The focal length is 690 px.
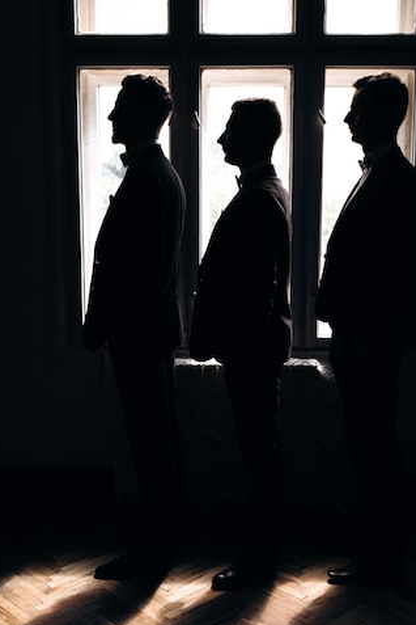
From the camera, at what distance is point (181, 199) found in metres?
2.52

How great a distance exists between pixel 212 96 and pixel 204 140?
21 cm

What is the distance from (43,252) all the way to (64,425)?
0.81 metres

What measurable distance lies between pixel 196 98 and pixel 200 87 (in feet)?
0.18

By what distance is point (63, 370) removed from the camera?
10.6 feet

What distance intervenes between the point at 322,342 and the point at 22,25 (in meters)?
1.93

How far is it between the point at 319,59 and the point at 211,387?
4.92 feet

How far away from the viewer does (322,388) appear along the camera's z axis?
2928mm

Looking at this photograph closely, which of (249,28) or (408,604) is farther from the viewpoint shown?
(249,28)

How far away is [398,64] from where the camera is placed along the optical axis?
118 inches

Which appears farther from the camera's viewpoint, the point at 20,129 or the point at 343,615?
the point at 20,129

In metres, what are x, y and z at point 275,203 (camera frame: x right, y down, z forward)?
(0.23, -0.36, 2.33)

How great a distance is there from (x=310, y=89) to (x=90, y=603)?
2.25 m

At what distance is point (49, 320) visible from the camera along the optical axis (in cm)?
321

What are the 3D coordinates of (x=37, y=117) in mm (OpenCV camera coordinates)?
(-756, -863, 3108)

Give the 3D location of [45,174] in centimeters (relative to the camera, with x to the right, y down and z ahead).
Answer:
(-73, -61, 313)

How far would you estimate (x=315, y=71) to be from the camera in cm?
305

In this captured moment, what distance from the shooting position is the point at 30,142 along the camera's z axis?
10.2 feet

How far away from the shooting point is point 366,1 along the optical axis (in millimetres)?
3065

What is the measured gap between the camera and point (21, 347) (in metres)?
3.23
